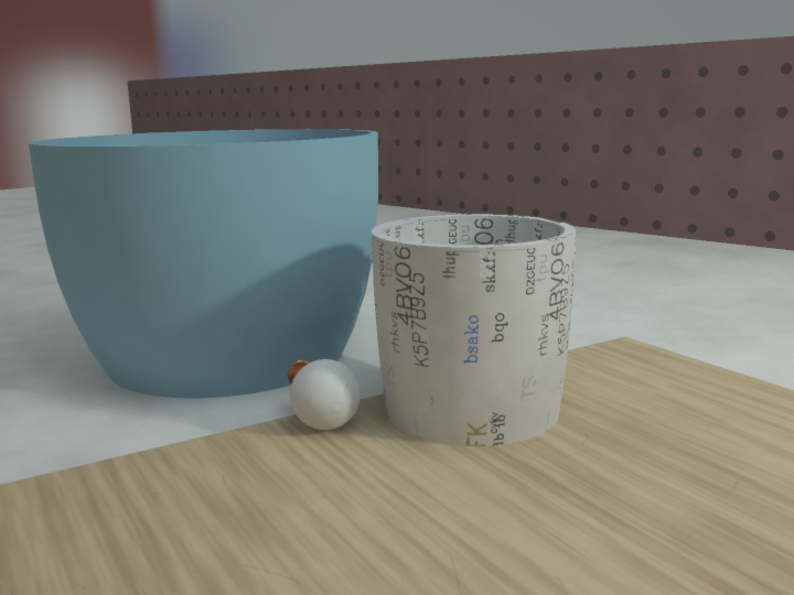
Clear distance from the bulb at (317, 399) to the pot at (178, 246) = 2.0 cm
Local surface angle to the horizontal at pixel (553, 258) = 90°
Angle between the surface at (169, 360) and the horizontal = 71°
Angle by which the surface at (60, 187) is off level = 89°
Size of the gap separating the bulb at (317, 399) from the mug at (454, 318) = 1.1 cm
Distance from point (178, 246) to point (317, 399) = 9.5 cm
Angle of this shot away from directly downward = 76°
